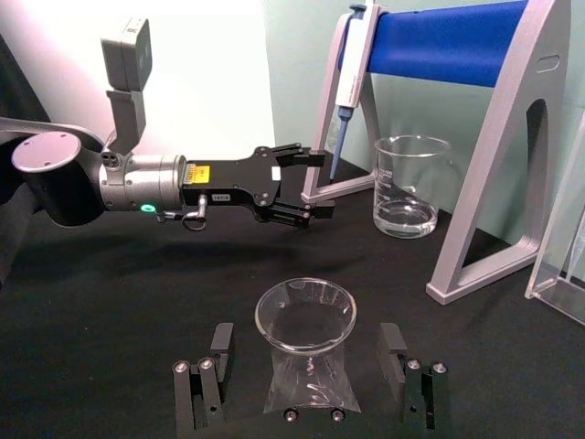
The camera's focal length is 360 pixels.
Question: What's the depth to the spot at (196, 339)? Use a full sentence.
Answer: The camera sees the spot at (196, 339) at a depth of 33.7 centimetres.

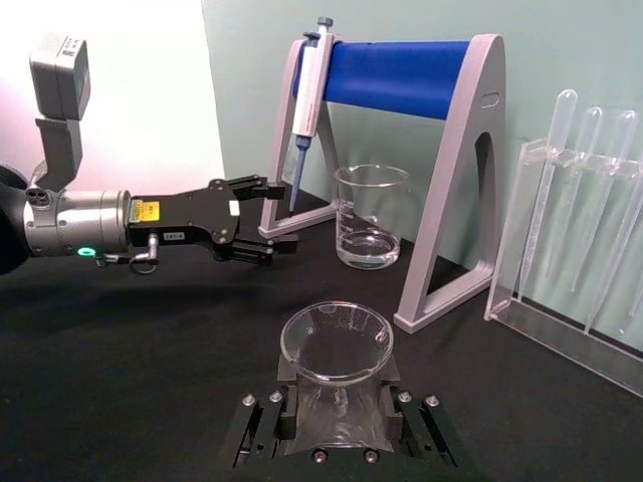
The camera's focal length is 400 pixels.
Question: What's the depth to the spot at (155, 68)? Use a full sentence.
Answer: The camera sees the spot at (155, 68) at a depth of 91.0 centimetres.

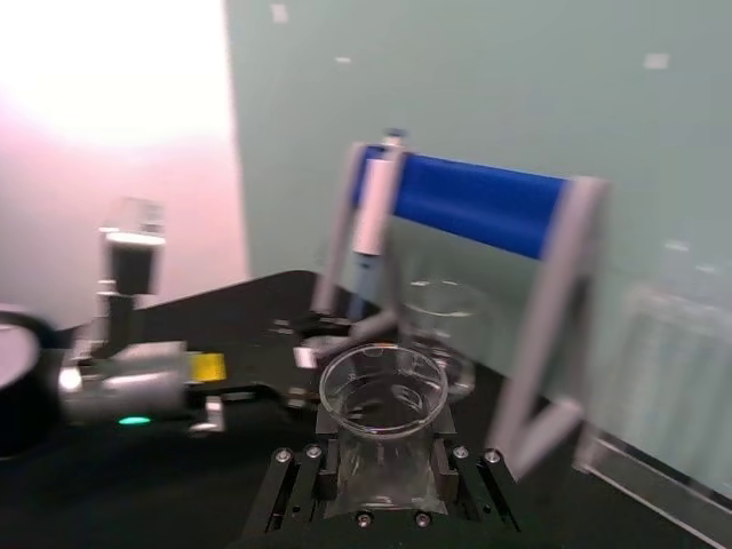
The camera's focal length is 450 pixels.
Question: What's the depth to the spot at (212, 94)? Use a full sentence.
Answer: The camera sees the spot at (212, 94) at a depth of 91.7 centimetres.

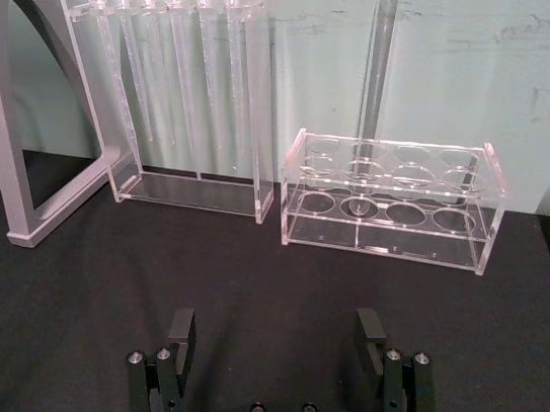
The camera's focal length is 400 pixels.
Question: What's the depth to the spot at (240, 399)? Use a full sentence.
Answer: The camera sees the spot at (240, 399) at a depth of 22.5 centimetres.

